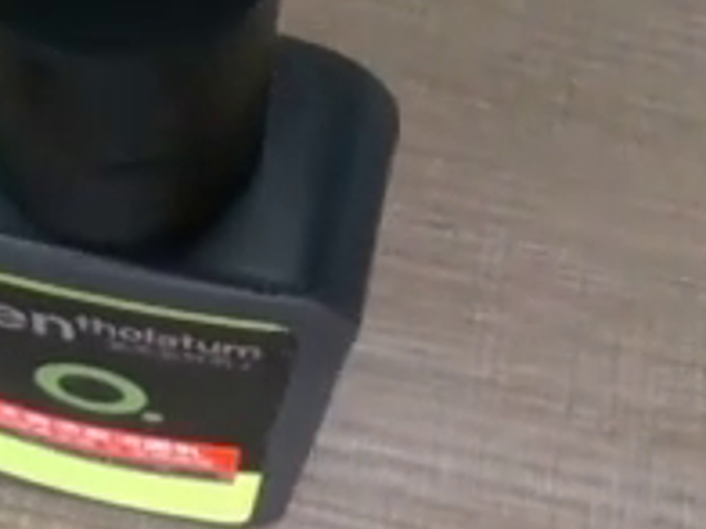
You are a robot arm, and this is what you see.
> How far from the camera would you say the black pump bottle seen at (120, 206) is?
13.0 centimeters
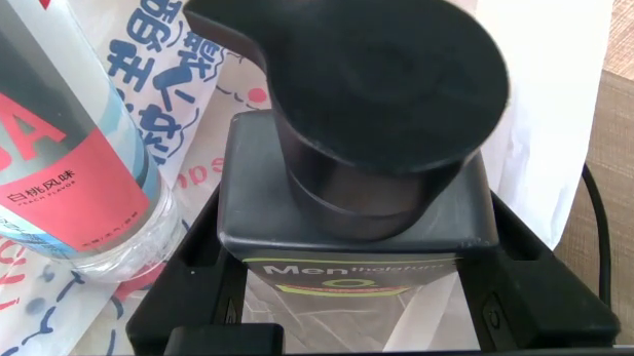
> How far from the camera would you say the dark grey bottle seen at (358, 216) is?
5.7 centimeters
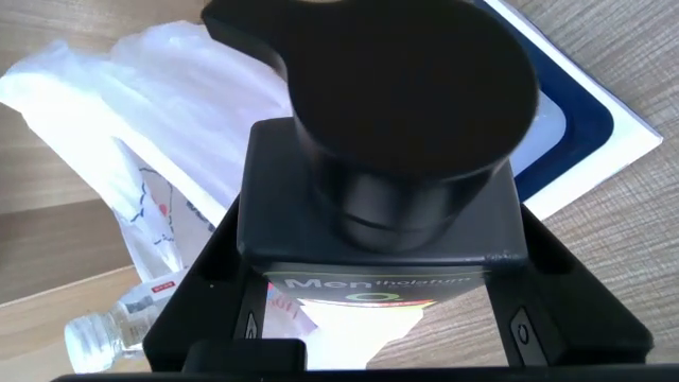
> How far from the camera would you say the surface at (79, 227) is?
60.0 centimeters
